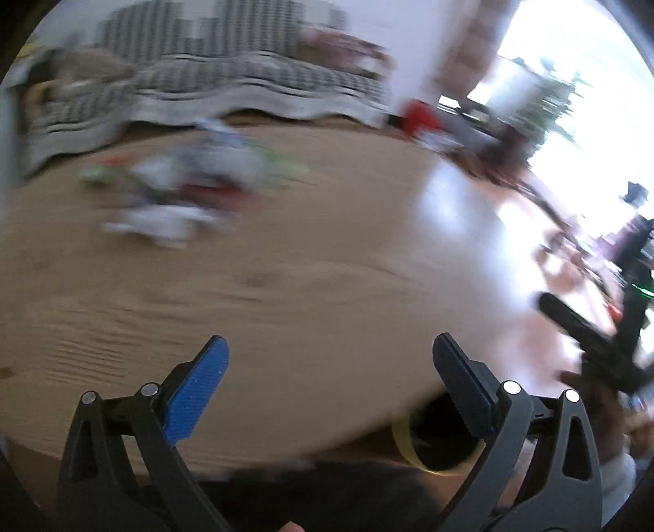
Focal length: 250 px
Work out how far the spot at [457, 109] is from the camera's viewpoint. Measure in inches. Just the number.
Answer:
79.4
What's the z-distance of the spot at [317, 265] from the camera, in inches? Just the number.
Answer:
10.4
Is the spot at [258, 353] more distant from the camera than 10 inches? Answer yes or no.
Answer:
no
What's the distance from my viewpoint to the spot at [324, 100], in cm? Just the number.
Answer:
89.4
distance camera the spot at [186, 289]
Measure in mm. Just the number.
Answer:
210
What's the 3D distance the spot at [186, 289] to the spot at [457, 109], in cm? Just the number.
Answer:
286.8
